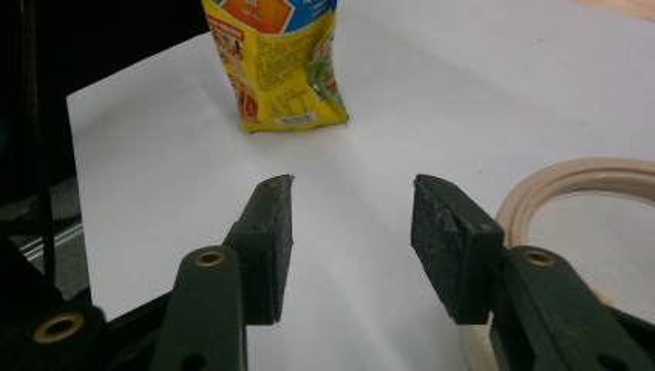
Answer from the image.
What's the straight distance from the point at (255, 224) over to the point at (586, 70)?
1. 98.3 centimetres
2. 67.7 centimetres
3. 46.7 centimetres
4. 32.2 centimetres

4

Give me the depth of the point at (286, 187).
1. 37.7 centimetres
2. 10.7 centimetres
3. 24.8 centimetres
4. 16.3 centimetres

2

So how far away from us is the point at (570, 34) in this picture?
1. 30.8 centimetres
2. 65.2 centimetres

1

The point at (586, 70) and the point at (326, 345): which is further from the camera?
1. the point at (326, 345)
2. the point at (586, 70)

2

